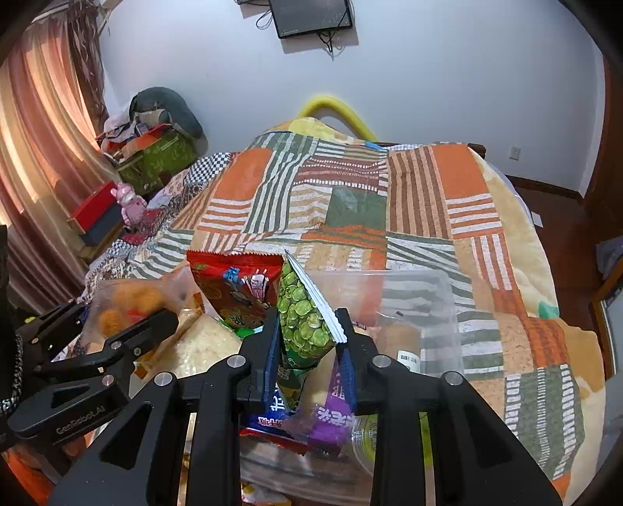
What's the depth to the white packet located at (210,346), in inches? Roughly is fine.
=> 5
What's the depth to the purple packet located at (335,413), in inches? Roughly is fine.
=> 5
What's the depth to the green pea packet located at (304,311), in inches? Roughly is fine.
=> 4
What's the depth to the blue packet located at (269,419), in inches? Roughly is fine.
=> 5
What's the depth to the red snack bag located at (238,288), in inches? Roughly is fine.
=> 7
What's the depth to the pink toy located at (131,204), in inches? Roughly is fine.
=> 32
